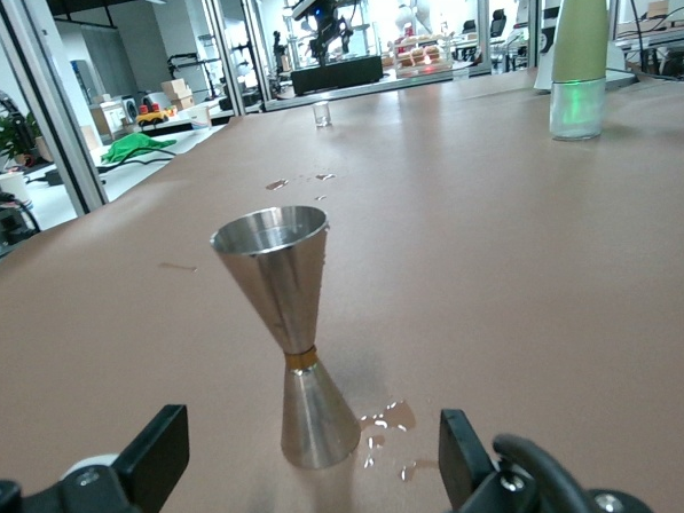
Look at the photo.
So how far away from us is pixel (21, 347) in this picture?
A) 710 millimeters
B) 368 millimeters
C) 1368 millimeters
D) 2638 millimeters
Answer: B) 368 millimeters
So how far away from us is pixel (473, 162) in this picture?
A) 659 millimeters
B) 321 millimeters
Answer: A) 659 millimeters
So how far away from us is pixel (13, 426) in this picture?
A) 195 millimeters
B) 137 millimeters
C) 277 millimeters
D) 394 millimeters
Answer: C) 277 millimeters
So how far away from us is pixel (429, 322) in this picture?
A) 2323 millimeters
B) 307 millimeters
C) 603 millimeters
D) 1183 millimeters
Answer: B) 307 millimeters
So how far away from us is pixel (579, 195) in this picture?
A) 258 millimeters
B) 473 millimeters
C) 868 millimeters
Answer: B) 473 millimeters
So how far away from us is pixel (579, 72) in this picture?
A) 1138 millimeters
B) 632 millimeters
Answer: B) 632 millimeters
